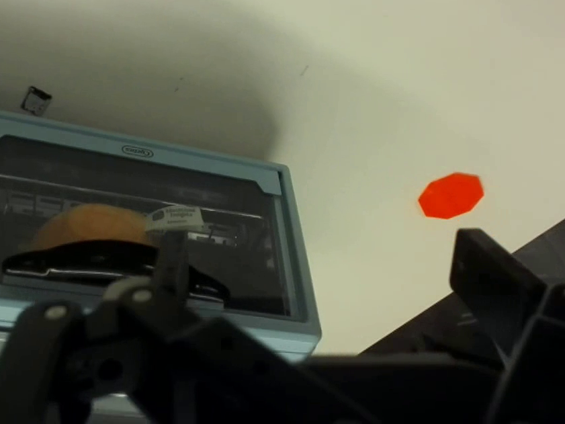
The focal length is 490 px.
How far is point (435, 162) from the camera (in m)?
0.474
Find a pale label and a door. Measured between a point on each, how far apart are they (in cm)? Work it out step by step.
Pale label: at (176, 218), depth ≈ 35.0 cm
Door: at (87, 176), depth ≈ 36.3 cm
Gap across the image ≈ 7.3 cm
Depth gap = 36.3 - 35.0 = 1.3 cm
Total distance = √(gap across the image² + depth gap²) = √(7.3² + 1.3²) = 7.4 cm
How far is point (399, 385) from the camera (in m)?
0.089
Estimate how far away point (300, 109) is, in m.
0.427
